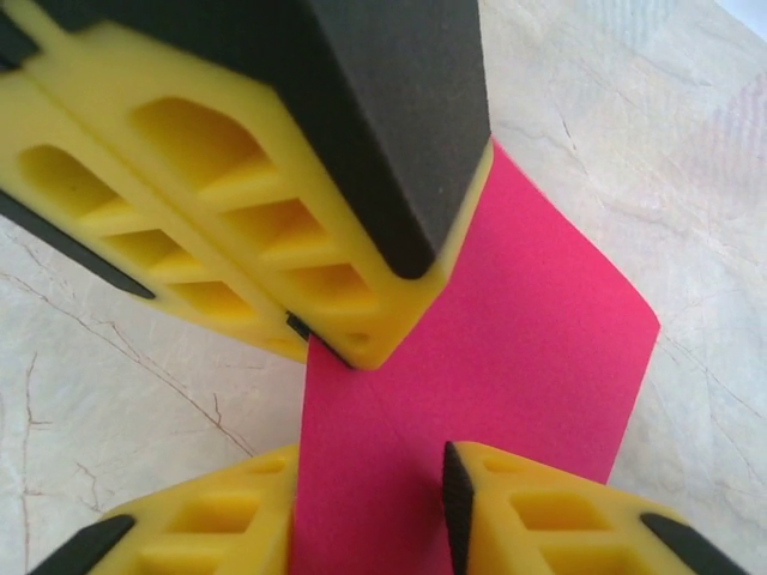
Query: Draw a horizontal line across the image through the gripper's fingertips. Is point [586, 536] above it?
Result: No.
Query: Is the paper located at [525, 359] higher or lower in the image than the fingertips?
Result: Higher.
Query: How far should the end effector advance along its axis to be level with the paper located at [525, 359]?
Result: About 3.8cm.
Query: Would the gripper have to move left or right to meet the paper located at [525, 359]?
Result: Right.
